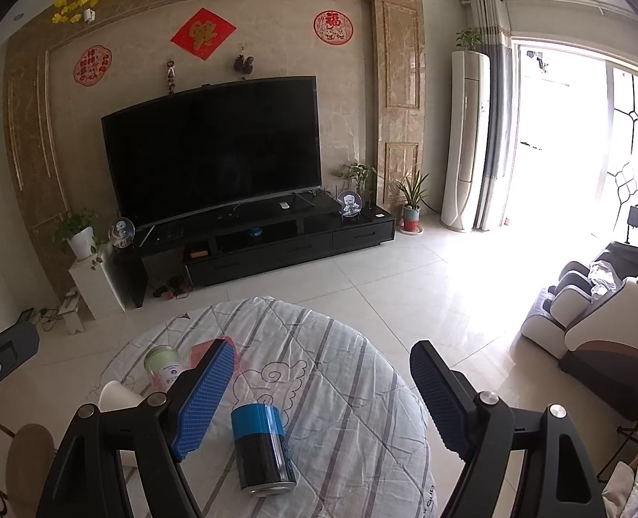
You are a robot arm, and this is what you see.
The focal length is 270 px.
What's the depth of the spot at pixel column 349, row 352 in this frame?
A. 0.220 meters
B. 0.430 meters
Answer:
B
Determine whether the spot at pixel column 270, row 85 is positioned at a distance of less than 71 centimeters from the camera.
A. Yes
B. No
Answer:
B
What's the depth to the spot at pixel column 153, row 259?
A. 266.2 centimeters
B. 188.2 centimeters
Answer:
B
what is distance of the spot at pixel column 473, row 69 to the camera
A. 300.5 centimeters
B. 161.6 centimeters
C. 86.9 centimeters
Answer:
B
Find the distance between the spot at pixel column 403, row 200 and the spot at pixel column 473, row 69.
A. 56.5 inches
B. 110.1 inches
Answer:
A
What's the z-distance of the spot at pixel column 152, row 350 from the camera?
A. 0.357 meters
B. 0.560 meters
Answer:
A
